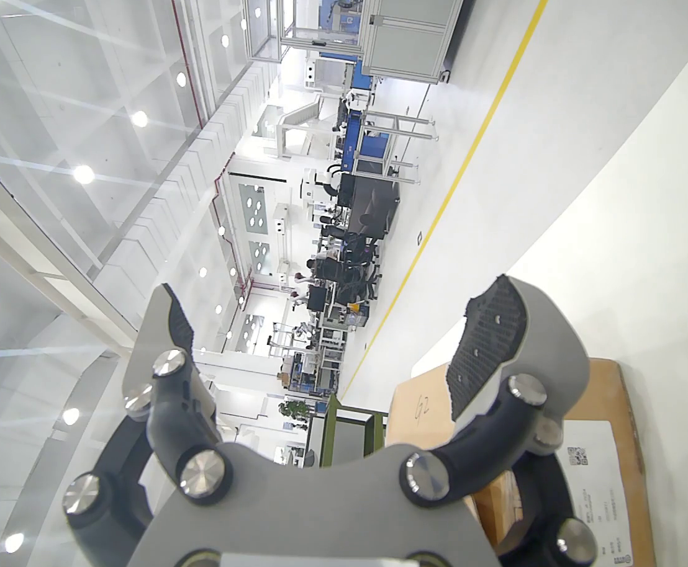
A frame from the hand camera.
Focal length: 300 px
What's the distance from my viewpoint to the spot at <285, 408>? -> 6017mm.
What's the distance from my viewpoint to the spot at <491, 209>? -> 1824mm.
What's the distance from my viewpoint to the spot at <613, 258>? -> 347mm.
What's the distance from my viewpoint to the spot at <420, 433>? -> 423mm.
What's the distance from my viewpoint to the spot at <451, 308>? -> 2135mm.
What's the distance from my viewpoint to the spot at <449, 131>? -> 2673mm.
